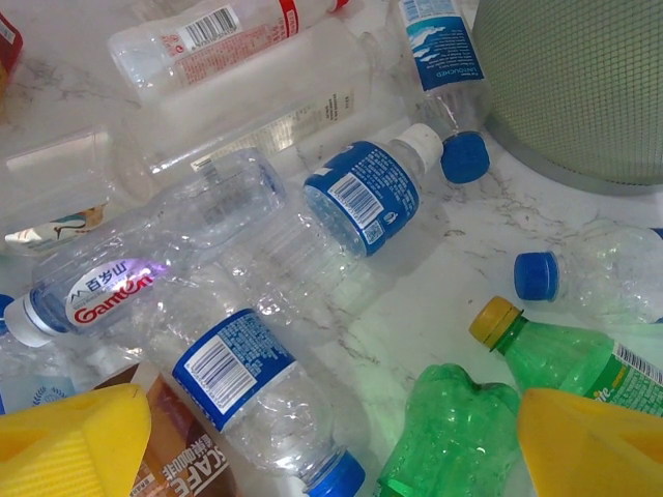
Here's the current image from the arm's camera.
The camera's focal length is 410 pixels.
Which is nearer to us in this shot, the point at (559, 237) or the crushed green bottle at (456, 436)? the crushed green bottle at (456, 436)
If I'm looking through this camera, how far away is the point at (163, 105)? approx. 28.3 cm
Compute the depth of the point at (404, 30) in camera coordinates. approx. 29.6 cm
